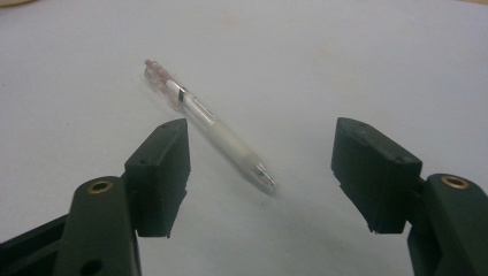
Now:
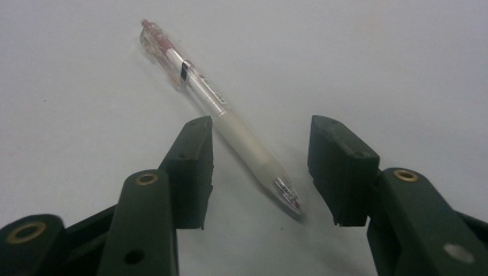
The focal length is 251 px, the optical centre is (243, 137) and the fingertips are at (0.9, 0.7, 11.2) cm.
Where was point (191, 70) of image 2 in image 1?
[186, 94]
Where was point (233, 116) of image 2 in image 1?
[220, 124]
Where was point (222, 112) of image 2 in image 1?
[212, 122]
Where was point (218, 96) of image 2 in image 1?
[208, 111]
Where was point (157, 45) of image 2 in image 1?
[158, 77]
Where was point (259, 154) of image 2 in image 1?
[241, 149]
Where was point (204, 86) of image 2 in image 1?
[197, 105]
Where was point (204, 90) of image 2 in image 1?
[197, 108]
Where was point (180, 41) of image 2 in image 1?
[176, 74]
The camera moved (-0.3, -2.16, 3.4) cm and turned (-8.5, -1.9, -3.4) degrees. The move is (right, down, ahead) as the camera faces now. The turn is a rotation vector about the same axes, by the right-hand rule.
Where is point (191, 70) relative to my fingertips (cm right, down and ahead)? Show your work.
In image 1: (186, 94)
Lens distortion: small
With the camera's turn undone = (186, 94) rotated by (8.5, 1.9, 3.4) degrees = (197, 52)
Parallax in y = 52 - 70 = -18 px
Pixels from centre = 52 - 137 = -85 px
Depth = (focal length * move down - pixels from centre * move ahead) / parallax = (251 * (-2.16) - (-85) * 3.4) / (-18) = (-542.16 - (-289)) / (-18) = -253.16 / (-18) = 14.1 cm
Right of the camera = (x - centre x) * depth / focal length = (191 - 243) * 14.1 / 251 = -2.9 cm
Down from the camera = (y - centre y) * depth / focal length = (70 - 137) * 14.1 / 251 = -3.8 cm
Offset = (right, down, depth) - fingertips = (-2.9, -3.8, 14.1) - (0.9, 0.7, 11.2) = (-3.8, -4.5, 2.9) cm
Between the fingers? no
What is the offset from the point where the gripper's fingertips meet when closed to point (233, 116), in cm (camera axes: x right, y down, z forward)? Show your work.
In image 1: (220, 124)
Lens distortion: small
With the camera's turn undone = (220, 124) rotated by (8.5, 1.9, 3.4) degrees = (230, 85)
Parallax in y = 85 - 116 = -31 px
Pixels from centre = 85 - 137 = -52 px
Depth = (focal length * move down - pixels from centre * move ahead) / parallax = (251 * (-2.16) - (-52) * 3.4) / (-31) = (-542.16 - (-176.8)) / (-31) = -365.36 / (-31) = 11.8 cm
Right of the camera = (x - centre x) * depth / focal length = (233 - 243) * 11.8 / 251 = -0.5 cm
Down from the camera = (y - centre y) * depth / focal length = (116 - 137) * 11.8 / 251 = -1.0 cm
Offset = (right, down, depth) - fingertips = (-0.5, -1.0, 11.8) - (0.9, 0.7, 11.2) = (-1.4, -1.7, 0.6) cm
Between the fingers? maybe
